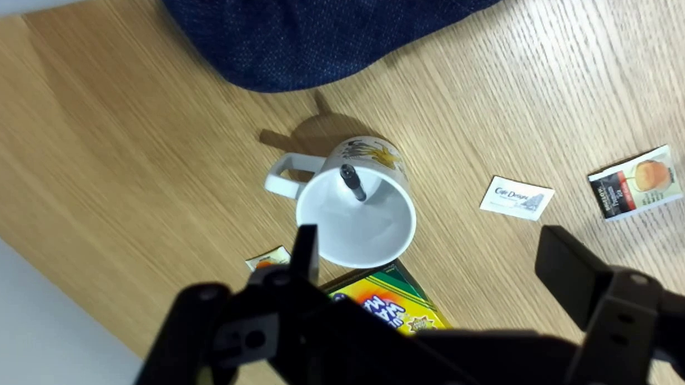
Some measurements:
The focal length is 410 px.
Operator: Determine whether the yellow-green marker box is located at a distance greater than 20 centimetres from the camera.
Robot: Yes.
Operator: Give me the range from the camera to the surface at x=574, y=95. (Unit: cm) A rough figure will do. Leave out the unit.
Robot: 33
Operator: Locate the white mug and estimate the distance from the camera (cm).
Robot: x=354, y=227, 38 centimetres
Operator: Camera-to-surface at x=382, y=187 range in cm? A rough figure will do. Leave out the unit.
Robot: 39
